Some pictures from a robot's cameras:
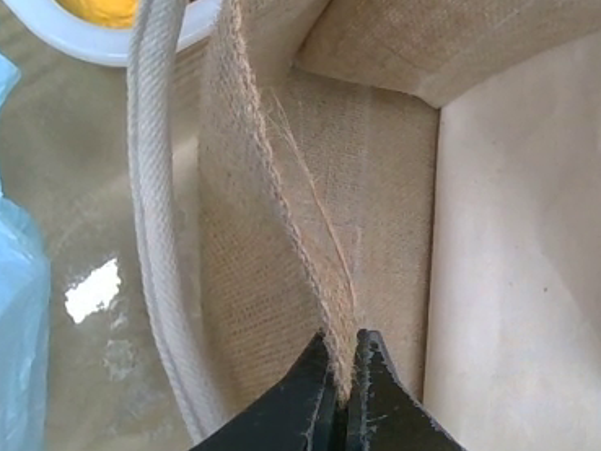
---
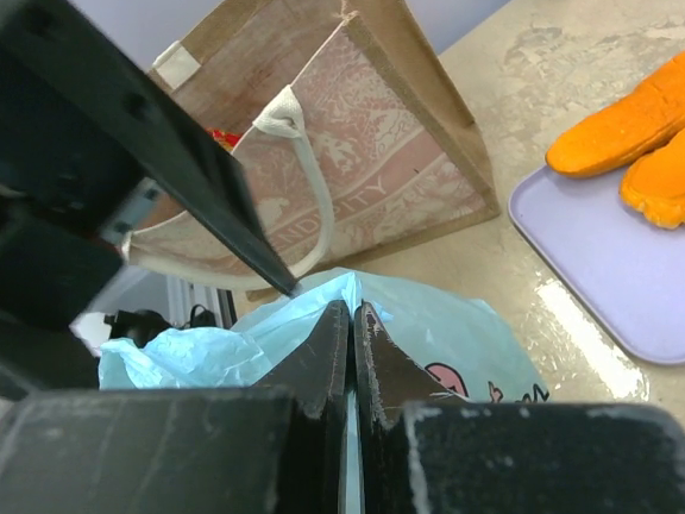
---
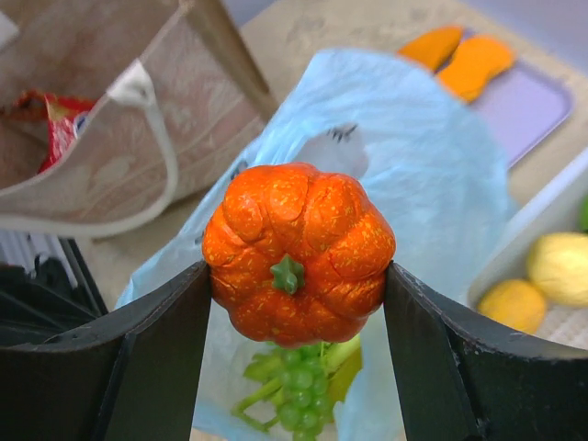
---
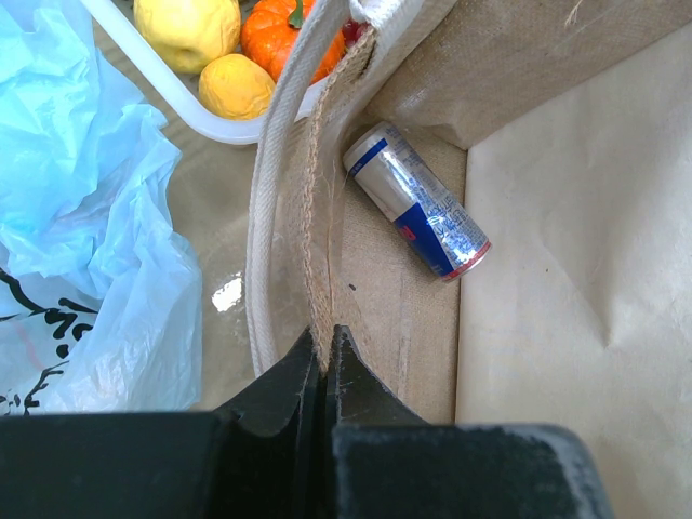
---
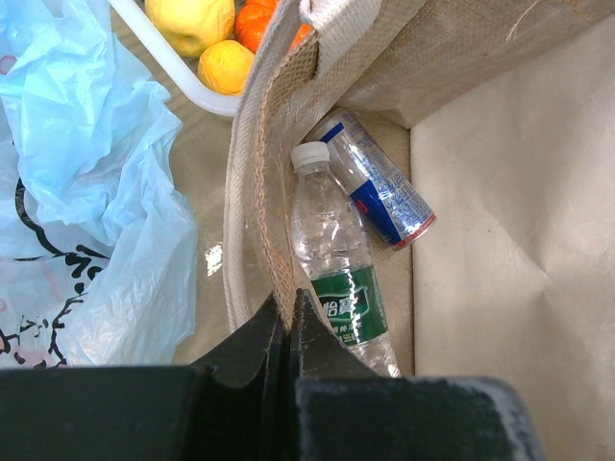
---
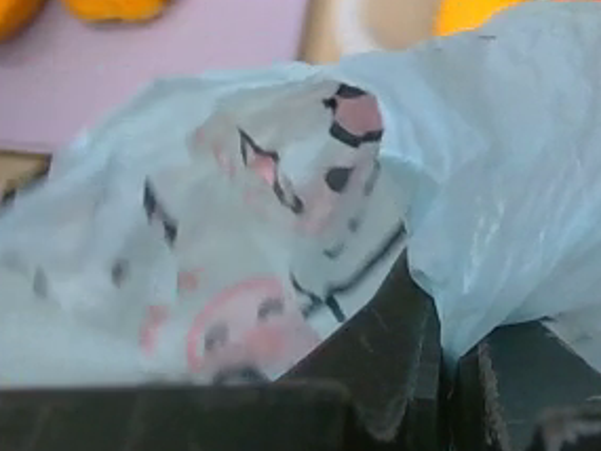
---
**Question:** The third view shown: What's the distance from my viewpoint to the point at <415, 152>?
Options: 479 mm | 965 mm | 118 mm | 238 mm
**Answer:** 238 mm

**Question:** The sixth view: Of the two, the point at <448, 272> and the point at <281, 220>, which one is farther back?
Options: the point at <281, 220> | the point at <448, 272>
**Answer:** the point at <281, 220>

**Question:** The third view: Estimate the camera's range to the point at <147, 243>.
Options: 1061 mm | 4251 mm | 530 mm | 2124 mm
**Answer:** 530 mm

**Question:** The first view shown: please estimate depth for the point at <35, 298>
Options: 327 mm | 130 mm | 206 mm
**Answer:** 206 mm

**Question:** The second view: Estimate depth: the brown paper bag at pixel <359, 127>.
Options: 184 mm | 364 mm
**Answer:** 364 mm

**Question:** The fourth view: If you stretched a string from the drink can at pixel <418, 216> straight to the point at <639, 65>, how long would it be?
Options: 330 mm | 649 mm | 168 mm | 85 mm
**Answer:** 168 mm

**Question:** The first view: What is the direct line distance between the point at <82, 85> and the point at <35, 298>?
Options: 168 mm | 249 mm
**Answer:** 168 mm

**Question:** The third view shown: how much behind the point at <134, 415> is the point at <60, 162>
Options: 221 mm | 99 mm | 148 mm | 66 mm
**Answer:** 221 mm

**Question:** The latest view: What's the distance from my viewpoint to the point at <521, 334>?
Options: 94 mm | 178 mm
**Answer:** 94 mm

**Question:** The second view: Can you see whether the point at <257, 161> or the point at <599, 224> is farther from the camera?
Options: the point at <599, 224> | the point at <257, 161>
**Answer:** the point at <599, 224>

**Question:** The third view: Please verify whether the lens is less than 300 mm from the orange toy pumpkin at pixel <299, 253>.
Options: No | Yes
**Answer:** Yes

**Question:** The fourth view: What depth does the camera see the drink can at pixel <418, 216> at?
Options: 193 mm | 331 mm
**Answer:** 331 mm

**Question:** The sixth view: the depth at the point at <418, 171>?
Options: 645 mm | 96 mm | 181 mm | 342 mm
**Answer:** 96 mm

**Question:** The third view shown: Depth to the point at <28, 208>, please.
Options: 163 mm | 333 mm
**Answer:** 333 mm

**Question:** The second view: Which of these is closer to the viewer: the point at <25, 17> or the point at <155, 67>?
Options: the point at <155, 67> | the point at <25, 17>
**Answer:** the point at <25, 17>

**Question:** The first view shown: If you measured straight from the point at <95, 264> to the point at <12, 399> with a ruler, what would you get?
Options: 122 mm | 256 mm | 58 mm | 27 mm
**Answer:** 122 mm

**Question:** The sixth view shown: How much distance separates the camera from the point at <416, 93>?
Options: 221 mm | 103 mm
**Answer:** 103 mm

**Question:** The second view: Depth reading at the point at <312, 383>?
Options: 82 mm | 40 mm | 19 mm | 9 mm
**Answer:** 82 mm

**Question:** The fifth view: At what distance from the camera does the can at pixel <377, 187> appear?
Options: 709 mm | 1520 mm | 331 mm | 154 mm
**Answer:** 331 mm

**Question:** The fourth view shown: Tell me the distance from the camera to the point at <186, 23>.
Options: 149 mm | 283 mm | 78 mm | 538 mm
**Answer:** 283 mm

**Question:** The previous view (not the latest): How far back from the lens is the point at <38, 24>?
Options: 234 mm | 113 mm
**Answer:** 234 mm

